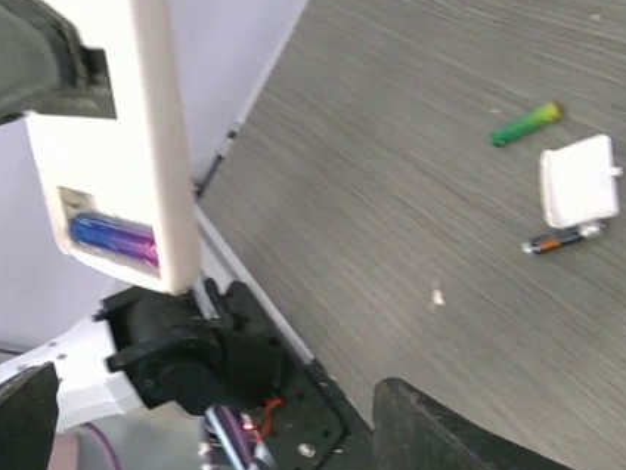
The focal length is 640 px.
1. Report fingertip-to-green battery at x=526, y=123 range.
It's 13.0 inches.
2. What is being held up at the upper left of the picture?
A white plastic device
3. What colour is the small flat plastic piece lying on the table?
The small flat plastic piece is white.
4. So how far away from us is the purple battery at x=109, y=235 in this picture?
That's 7.2 inches.
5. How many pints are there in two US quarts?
There are four US pints in two US quarts.
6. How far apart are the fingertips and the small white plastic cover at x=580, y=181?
12.1 inches away.
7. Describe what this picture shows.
A robot's wrist camera looks down at a grey-brown wood-grain surface with loose batteries and a small white plastic piece on it, while a white device with a battery in its open compartment is held up at the left beside part of a robot arm.
